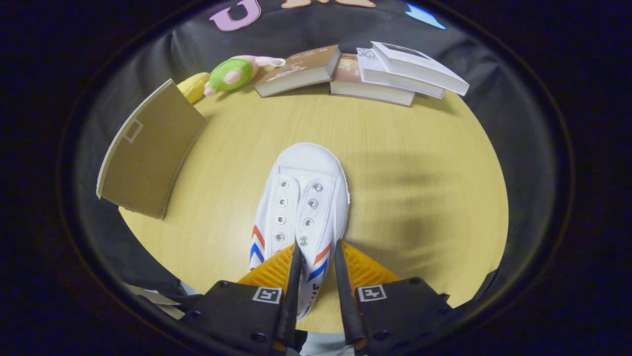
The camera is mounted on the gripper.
Query: The round wooden table located at x=419, y=149 is how far from the camera?
a: 21.5cm b: 10.6cm
Result: a: 21.5cm
Query: Tell me the distance from the camera to the spot at pixel x=293, y=177.
a: 35.0cm b: 16.7cm c: 3.8cm d: 8.0cm
Result: b: 16.7cm
Query: Verify: the spot at pixel x=401, y=258 has smaller depth from the camera than the spot at pixel x=410, y=155.
a: Yes b: No
Result: a: Yes
Query: How far do you reckon the round wooden table located at x=419, y=149 is from the spot at pixel x=410, y=155?
a: 2.5cm b: 1.3cm
Result: a: 2.5cm
Query: distance from camera to the spot at pixel x=450, y=131?
a: 22.0cm b: 13.7cm
Result: a: 22.0cm
